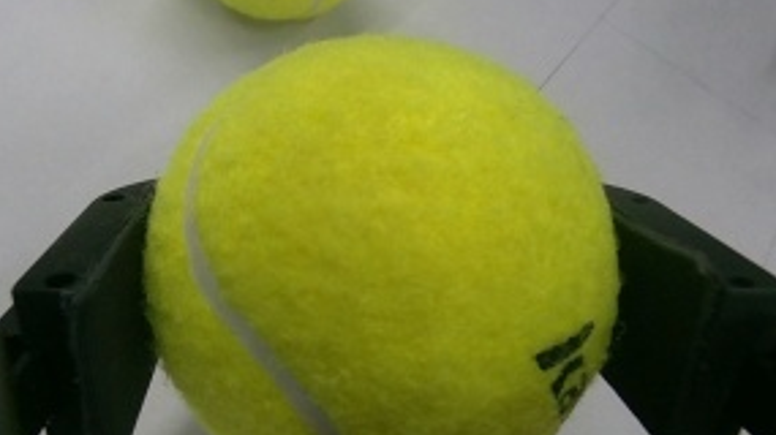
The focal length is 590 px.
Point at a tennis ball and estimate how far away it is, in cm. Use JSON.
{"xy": [382, 259], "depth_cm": 5.3}
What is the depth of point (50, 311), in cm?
7.0
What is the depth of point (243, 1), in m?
0.18
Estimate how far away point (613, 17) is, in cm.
23.5
